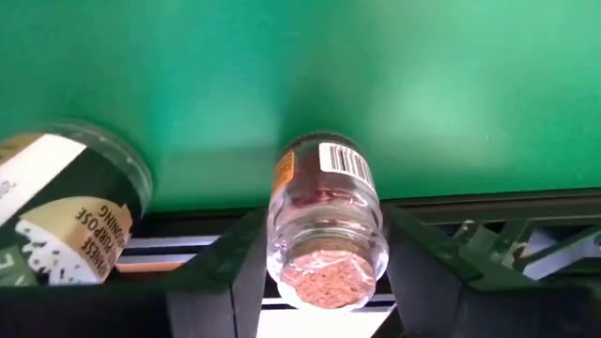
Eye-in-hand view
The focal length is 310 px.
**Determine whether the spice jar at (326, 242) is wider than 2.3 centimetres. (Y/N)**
Y

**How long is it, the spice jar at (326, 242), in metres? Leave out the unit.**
0.059

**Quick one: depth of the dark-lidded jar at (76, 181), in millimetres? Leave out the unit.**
99

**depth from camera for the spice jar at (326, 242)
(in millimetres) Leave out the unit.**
80

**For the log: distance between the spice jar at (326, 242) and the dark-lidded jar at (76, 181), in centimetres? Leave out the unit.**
8.4

